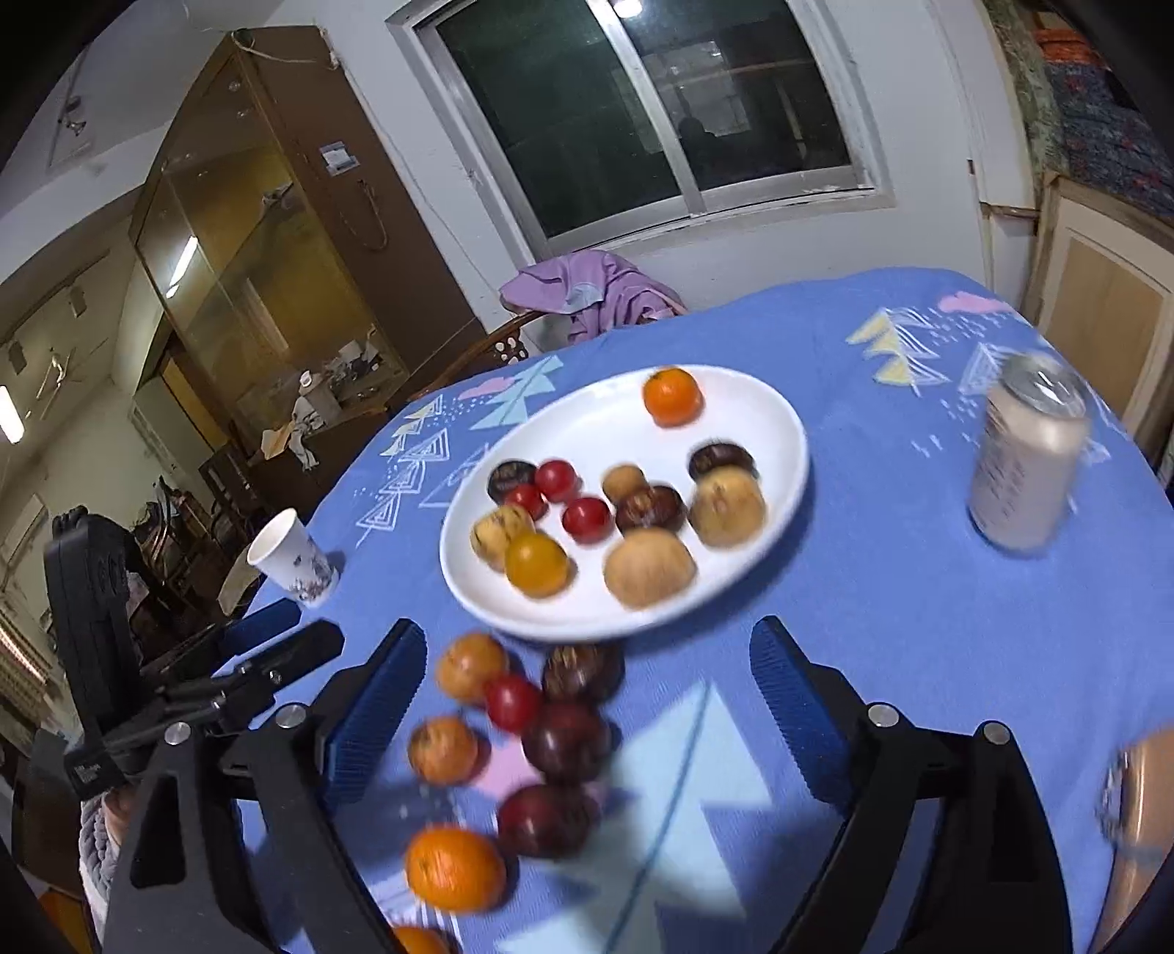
To grasp the orange at (674, 402), the gripper must open about 4.4 cm.
From the lens, the red tomato at (511, 697) is about 20.7 cm away.
The orange at (674, 402) appears at a camera distance of 33.5 cm.
